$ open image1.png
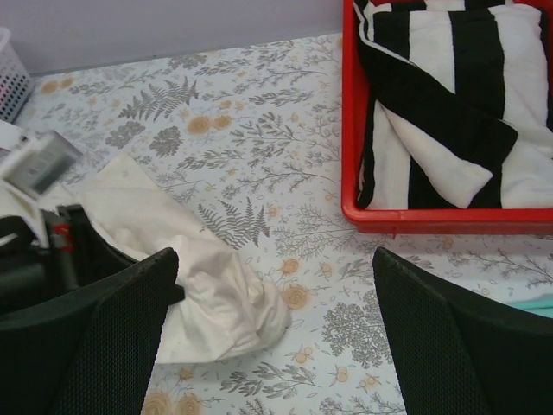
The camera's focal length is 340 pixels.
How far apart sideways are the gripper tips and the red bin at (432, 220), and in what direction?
15.5 cm right
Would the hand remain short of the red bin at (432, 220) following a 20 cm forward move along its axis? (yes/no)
No
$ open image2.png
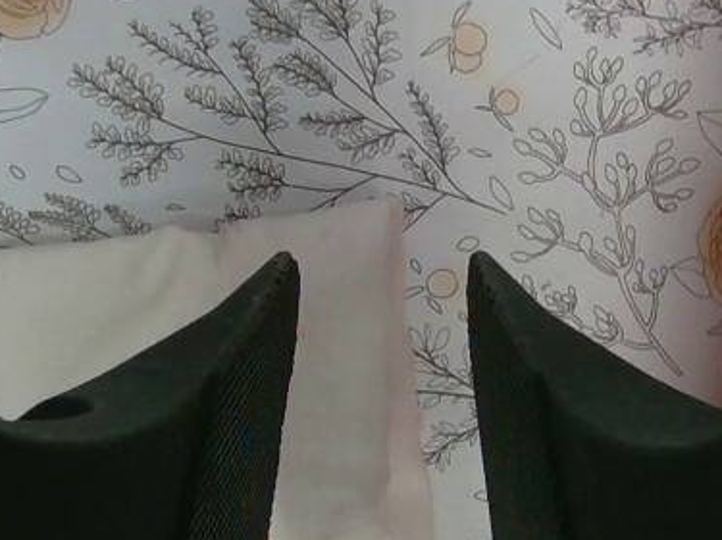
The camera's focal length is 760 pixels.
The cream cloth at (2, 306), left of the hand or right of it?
Left
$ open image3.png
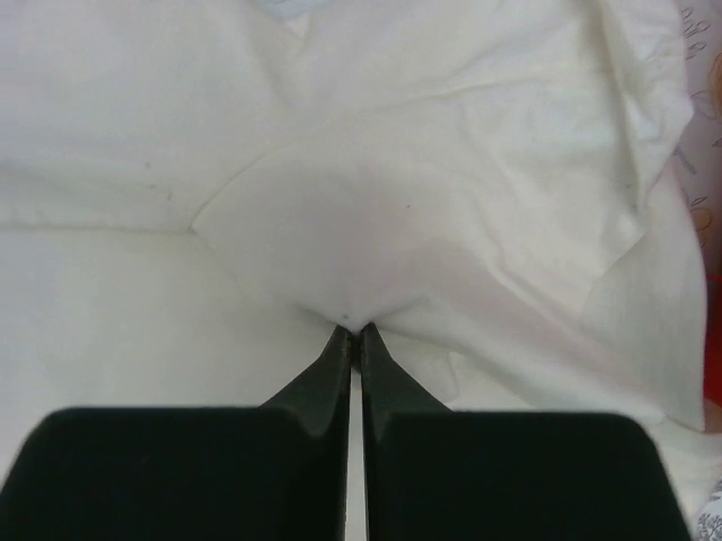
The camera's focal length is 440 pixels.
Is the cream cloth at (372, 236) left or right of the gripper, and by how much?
0.6 cm right
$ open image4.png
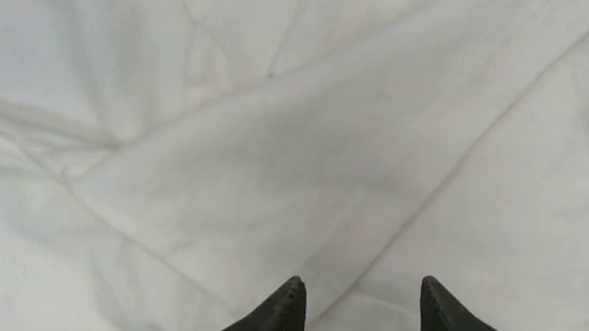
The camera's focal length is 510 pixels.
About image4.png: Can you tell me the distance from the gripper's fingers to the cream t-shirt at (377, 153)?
6.8 cm
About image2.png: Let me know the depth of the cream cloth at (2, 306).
20.2 cm
